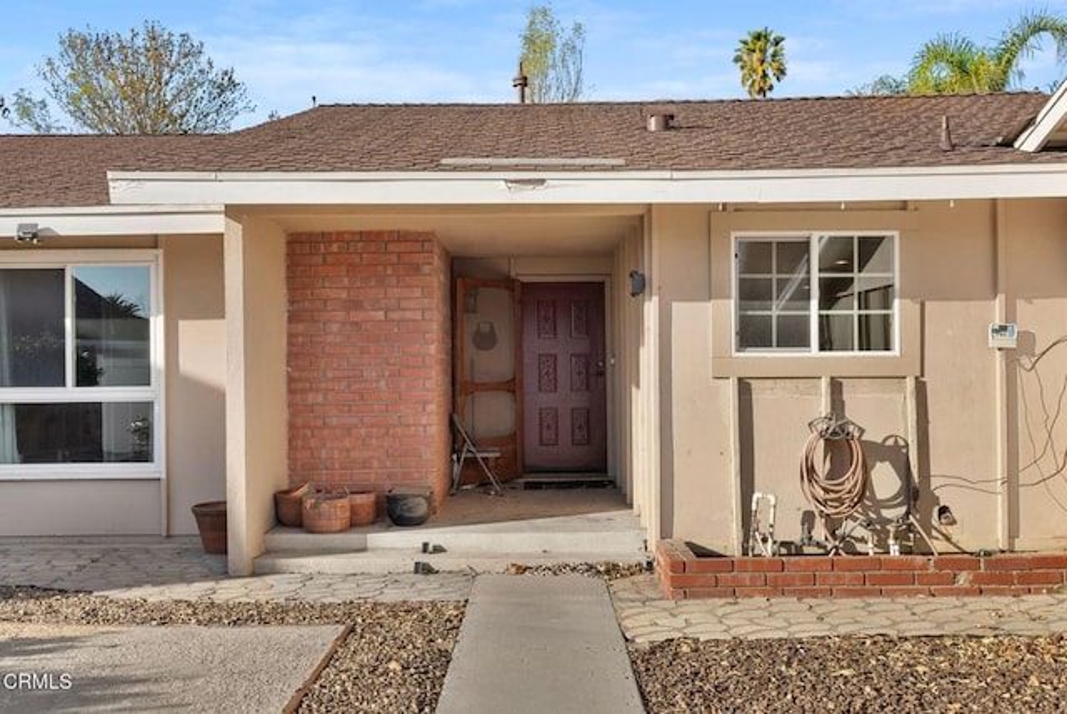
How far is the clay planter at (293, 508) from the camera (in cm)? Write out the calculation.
Edges: (293, 486), (293, 527)
True span ≈ 32.4 cm
Apparent span = 527 − 486 = 41 px
Focal length ≈ 880 px
Distance = focal length × true span / apparent span = 880 × 32.4 / 41 = 695.4 cm
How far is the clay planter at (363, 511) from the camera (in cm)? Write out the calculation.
Edges: (364, 491), (364, 526)
True span ≈ 27.6 cm
Apparent span = 526 − 491 = 35 px
Distance = focal length × true span / apparent span = 880 × 27.6 / 35 = 693.9 cm
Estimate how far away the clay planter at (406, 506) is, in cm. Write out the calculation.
Edges: (385, 508), (432, 508)
True span ≈ 36.3 cm
Apparent span = 432 − 385 = 47 px
Distance = focal length × true span / apparent span = 880 × 36.3 / 47 = 679.7 cm
